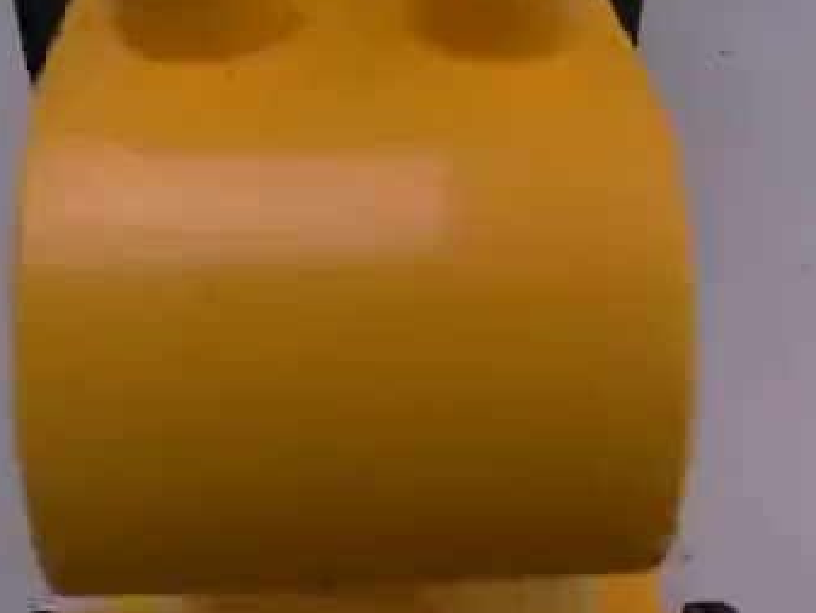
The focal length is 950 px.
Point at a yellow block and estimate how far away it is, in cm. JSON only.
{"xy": [357, 279], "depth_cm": 4.7}
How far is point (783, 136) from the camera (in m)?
0.174
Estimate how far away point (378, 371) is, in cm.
4.8
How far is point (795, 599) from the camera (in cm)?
11.3
